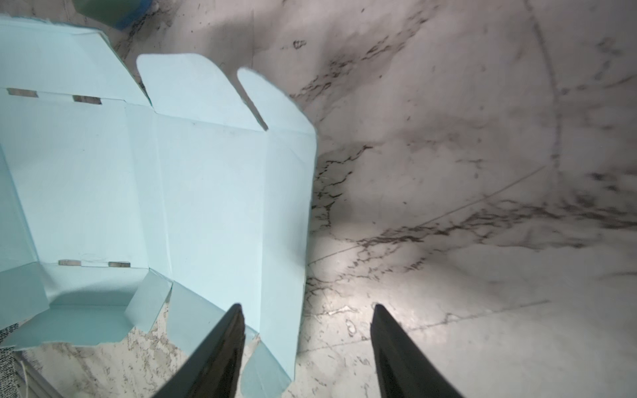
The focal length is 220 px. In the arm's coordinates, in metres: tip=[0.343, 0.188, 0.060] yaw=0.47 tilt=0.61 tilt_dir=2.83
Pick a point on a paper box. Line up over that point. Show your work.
Paper box: at (158, 183)
Where the gripper would land: (341, 274)
Offset right in the image ≈ -0.143 m
Offset up in the image ≈ 0.051 m
Image right, in the arm's axes = (cos(yaw), sin(yaw)) = (cos(0.47), sin(0.47)) = (0.892, 0.453)
Image up, in the arm's axes = (-sin(yaw), cos(yaw)) = (-0.453, 0.892)
Move = offset right × image right + offset up × image up = -0.143 × (0.892, 0.453) + 0.051 × (-0.453, 0.892) = (-0.151, -0.019) m
Target = tip + move = (0.343, 0.188) + (-0.151, -0.019) = (0.192, 0.169) m
Length of the move = √((-0.151)² + (-0.019)²) = 0.152 m
Lined up before moving (within 0.02 m)? 0.152 ≥ 0.02, so no
